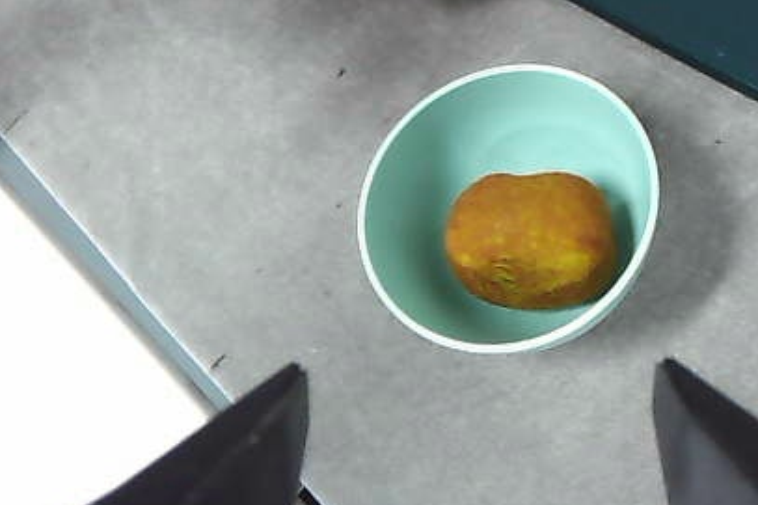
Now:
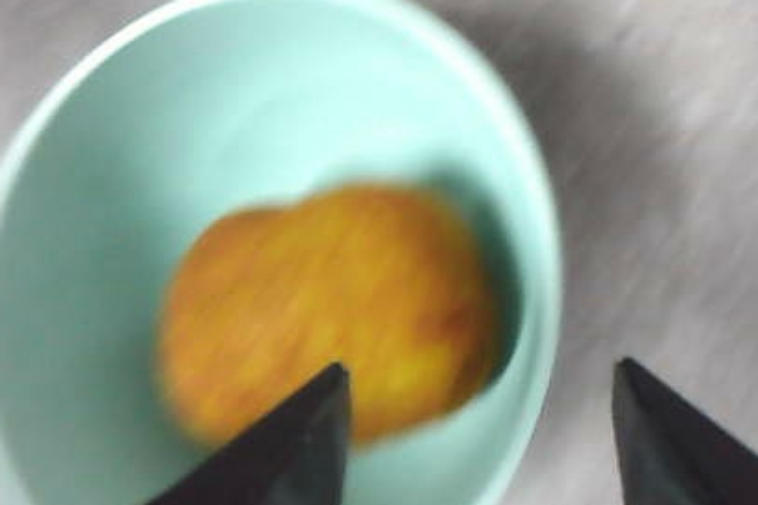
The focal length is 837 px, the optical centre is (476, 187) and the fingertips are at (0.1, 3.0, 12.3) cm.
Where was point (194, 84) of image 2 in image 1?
[485, 111]
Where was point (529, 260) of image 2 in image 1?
[641, 234]
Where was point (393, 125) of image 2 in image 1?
[583, 154]
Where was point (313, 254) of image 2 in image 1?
[536, 195]
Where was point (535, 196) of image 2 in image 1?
[653, 202]
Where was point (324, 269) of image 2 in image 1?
[541, 202]
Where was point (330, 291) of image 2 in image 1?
[542, 212]
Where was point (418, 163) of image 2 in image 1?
[593, 176]
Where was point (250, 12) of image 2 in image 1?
[525, 78]
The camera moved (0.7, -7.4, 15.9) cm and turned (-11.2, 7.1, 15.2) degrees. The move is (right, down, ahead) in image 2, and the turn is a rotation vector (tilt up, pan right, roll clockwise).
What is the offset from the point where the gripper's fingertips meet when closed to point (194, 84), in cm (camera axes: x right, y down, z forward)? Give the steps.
Match in image 1: (485, 111)
Lens distortion: small
Without the rotation = (485, 111) rotated by (11.2, -7.1, -15.2) degrees = (337, -44)
Parallax in x = 337 - 194 = 143 px
Pixels from centre = 337 - 476 = -139 px
Depth = (focal length × move right - pixels from centre × move ahead) / parallax = (837 × 0.7 - (-139) × 15.9) / 143 = (585.9 - (-2210.1)) / 143 = 2796 / 143 = 19.6 cm
Right of the camera = (x - centre x) × depth / focal length = (194 - 476) × 19.6 / 837 = -6.6 cm
Down from the camera = (y - centre y) × depth / focal length = (84 - 187) × 19.6 / 837 = -2.4 cm
Offset = (right, down, depth) - fingertips = (-6.6, -2.4, 19.6) - (0.1, 3.0, 12.3) = (-6.7, -5.4, 7.3) cm
Between the fingers? no
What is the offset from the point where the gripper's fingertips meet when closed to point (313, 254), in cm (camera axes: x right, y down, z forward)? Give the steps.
Match in image 1: (536, 195)
Lens distortion: small
Without the rotation = (536, 195) rotated by (11.2, -7.1, -15.2) degrees = (411, 29)
Parallax in y = 29 - 254 = -225 px
Pixels from centre = 29 - 187 = -158 px
Depth = (focal length × move down - pixels from centre × move ahead) / parallax = (837 × (-7.4) - (-158) × 15.9) / (-225) = (-6193.8 - (-2512.2)) / (-225) = -3681.6 / (-225) = 16.4 cm
Right of the camera = (x - centre x) × depth / focal length = (313 - 476) × 16.4 / 837 = -3.2 cm
Down from the camera = (y - centre y) × depth / focal length = (254 - 187) × 16.4 / 837 = 1.3 cm
Offset = (right, down, depth) - fingertips = (-3.2, 1.3, 16.4) - (0.1, 3.0, 12.3) = (-3.3, -1.7, 4.1) cm
Between the fingers? no
